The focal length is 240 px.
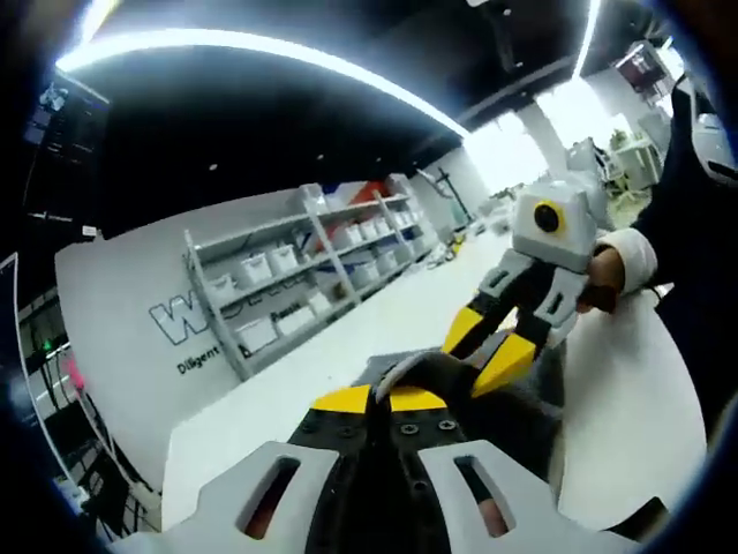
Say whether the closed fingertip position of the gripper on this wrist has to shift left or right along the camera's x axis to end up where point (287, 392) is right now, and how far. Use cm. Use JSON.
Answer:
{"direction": "left", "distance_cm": 20.5}

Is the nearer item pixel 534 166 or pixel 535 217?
pixel 535 217

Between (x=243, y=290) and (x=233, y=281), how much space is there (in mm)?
366

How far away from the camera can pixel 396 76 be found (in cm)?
236.5

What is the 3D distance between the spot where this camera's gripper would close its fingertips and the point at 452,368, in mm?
53

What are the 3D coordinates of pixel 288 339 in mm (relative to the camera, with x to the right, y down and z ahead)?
(-843, 638, 2290)

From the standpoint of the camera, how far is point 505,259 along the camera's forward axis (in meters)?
0.20

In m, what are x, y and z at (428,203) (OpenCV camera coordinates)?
(1.431, -1.871, 6.048)

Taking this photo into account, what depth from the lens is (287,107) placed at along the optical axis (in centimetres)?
206.2

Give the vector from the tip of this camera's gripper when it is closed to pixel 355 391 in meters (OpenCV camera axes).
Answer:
(-0.005, -0.001, -0.027)

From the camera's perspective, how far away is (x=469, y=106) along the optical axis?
3.88m

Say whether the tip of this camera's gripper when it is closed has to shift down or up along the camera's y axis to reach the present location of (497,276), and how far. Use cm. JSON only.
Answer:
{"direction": "up", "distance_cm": 5.0}

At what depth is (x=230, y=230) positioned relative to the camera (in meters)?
2.67

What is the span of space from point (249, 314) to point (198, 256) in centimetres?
91.3

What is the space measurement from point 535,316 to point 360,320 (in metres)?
0.87

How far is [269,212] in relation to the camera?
3162 millimetres

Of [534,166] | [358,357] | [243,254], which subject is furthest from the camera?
[534,166]

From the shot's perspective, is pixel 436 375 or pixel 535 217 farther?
pixel 535 217

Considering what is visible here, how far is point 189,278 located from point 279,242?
1.32 metres

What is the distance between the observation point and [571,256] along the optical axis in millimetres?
145

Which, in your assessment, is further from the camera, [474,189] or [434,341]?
[474,189]

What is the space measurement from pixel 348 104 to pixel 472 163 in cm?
401.5

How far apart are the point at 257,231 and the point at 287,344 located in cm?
130.9

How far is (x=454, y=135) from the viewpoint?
16.112 ft

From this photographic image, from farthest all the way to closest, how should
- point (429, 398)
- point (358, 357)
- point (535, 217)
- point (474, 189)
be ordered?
point (474, 189), point (358, 357), point (535, 217), point (429, 398)

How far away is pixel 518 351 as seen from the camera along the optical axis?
130 millimetres

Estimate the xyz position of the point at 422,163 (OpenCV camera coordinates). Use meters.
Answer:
(1.273, -2.895, 5.745)
